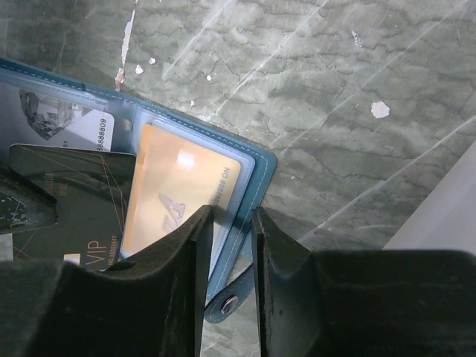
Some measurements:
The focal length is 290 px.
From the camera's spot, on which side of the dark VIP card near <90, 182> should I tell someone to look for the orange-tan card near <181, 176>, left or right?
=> right
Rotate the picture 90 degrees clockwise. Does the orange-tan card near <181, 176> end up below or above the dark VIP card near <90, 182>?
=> below
